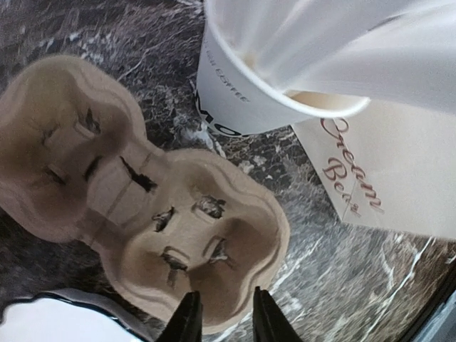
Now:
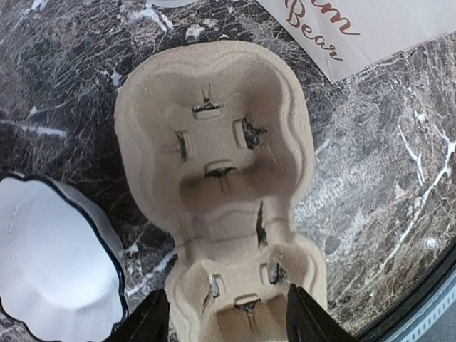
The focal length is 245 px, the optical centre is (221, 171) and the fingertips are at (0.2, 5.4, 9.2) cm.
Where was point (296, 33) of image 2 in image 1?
[327, 182]
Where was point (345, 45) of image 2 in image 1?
[368, 211]
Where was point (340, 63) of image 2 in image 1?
[356, 216]
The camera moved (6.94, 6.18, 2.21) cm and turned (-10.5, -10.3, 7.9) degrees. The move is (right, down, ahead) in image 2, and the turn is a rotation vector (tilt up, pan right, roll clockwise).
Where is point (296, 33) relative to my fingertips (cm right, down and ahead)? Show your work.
Same point in image 1: (327, 182)
Lens distortion: large, but it has little effect on this depth
Corrected for the turn = (327, 182) rotated by (10.5, 10.3, -7.9) degrees = (384, 116)
Shift in x = 384 − 296 = 88 px
Pixels from centre = 384 − 221 = 163 px
Depth = (focal length × move right − pixels from centre × move ahead) / shift = (245 × 6.94 − 163 × 2.21) / 88 = (1700.3 − 360.23) / 88 = 1340.07 / 88 = 15.2 cm
Right of the camera ≈ 5.4 cm
Down from the camera ≈ -10.0 cm
From the fingertips = (right, down, depth) − fingertips = (5.4, -10.0, 15.2) − (0.2, 5.4, 9.2) = (5.2, -15.4, 6.0) cm
Between the fingers? no
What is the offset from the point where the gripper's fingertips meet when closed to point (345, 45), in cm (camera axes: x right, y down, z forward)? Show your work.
Same point in image 1: (368, 211)
Lens distortion: too large to triangulate
Estimated depth ≈ 12.4 cm
Right of the camera ≈ 7.7 cm
Down from the camera ≈ -7.8 cm
From the fingertips = (right, down, depth) − fingertips = (7.7, -7.8, 12.4) − (0.2, 5.4, 9.2) = (7.5, -13.2, 3.2) cm
Between the fingers? no
